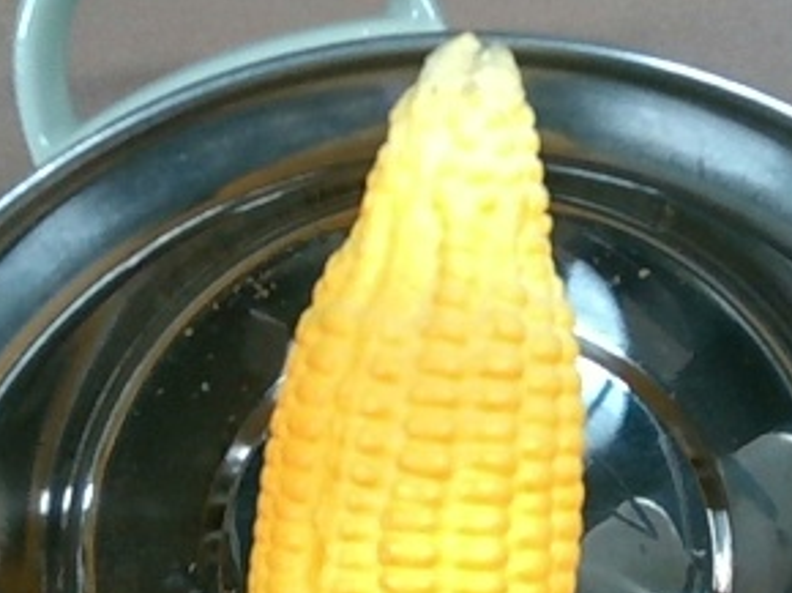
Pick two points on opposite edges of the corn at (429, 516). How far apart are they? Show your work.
Actual span ≈ 4.1 cm
Edges: (262, 494), (576, 536)
Span in the image = √((576 − 262)² + (536 − 494)²) = 317 px
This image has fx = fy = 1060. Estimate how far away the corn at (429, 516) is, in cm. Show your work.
Distance from the camera = focal length × actual span / span in the image = 1060 × 4.1 / 317 = 13.7 cm
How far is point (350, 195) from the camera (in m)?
0.185
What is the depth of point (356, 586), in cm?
12.8
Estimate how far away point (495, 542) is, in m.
0.131
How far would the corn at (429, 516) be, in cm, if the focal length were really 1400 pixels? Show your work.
Distance from the camera = focal length × actual span / span in the image = 1400 × 4.1 / 317 = 18.1 cm
